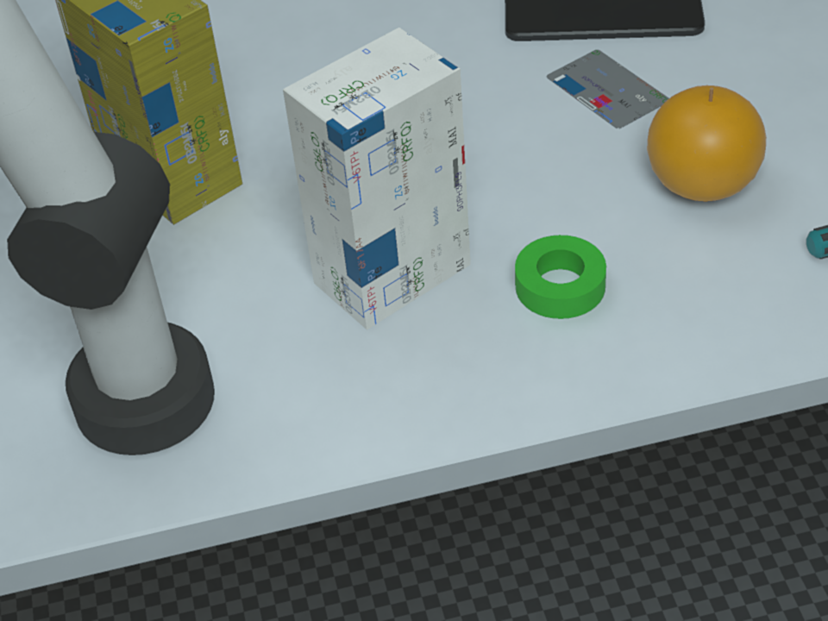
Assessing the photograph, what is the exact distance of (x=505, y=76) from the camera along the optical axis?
116.7cm

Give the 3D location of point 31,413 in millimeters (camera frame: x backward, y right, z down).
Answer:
(-956, -246, 66)

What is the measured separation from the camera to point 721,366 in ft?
3.10

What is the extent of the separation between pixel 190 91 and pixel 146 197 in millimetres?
201

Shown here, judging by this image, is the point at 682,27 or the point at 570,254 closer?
the point at 570,254

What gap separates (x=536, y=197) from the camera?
1.07 meters

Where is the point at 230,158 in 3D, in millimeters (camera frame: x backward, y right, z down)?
(-1074, -132, -110)

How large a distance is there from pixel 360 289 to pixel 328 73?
0.468 feet

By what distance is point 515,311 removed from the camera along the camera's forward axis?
0.99 m

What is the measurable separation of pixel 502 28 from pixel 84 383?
48.5 cm

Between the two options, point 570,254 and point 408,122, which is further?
point 570,254

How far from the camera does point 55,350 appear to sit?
993mm

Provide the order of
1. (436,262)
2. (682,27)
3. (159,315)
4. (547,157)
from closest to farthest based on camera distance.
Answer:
(159,315), (436,262), (547,157), (682,27)

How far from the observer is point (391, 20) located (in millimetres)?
1229

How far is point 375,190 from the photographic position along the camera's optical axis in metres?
0.91

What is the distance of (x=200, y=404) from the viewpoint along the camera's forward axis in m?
0.93

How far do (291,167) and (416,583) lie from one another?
0.81 meters
